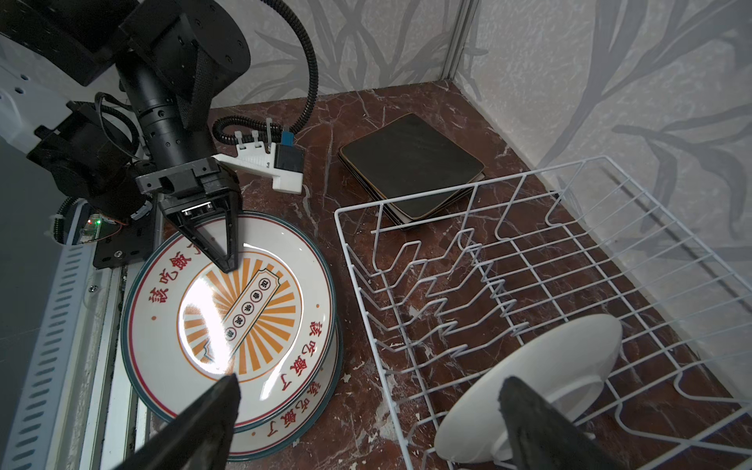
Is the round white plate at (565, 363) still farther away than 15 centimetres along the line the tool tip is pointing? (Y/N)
N
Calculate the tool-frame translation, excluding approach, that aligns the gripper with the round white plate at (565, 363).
right: 5.8 inches; down: 3.0 inches
